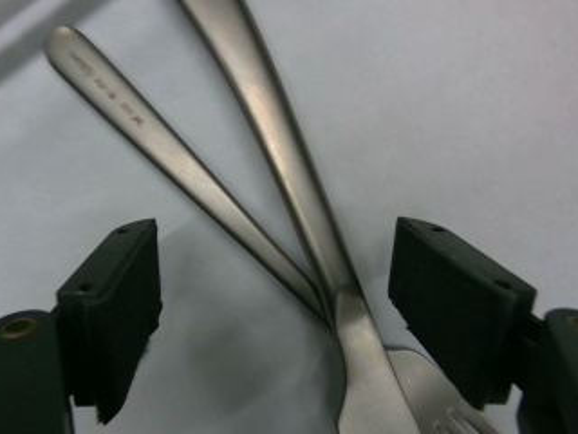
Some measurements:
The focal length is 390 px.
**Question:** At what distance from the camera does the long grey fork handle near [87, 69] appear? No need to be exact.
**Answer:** Approx. 11 centimeters

